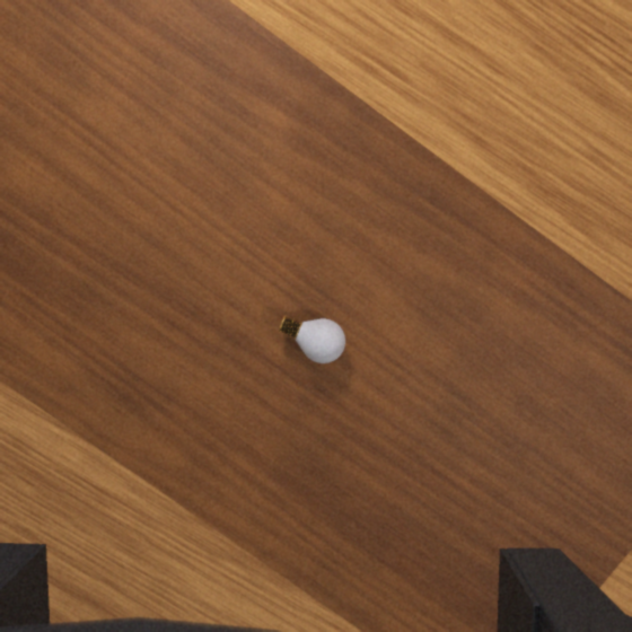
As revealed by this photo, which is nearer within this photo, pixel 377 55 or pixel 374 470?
pixel 377 55

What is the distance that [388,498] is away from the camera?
0.433m

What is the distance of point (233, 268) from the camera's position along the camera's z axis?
0.417m

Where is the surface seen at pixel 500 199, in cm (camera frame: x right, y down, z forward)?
(13.3, -8.4, 40.8)

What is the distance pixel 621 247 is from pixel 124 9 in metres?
0.393

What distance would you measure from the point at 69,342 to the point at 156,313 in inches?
2.75

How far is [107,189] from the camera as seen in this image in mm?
413

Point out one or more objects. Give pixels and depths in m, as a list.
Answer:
- bulb (316, 338): 0.390 m

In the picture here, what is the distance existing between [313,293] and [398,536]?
0.198 m

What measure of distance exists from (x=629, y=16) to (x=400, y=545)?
0.417 meters

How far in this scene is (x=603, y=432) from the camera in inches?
16.69

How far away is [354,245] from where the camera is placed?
41.3cm

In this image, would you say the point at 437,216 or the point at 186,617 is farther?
the point at 186,617

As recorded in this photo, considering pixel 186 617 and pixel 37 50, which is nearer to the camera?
pixel 37 50

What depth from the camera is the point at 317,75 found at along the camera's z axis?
0.401 m

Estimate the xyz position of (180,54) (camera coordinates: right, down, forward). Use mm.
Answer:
(-96, -185, 402)

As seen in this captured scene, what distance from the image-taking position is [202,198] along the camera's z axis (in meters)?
0.412

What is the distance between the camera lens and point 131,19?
0.400m
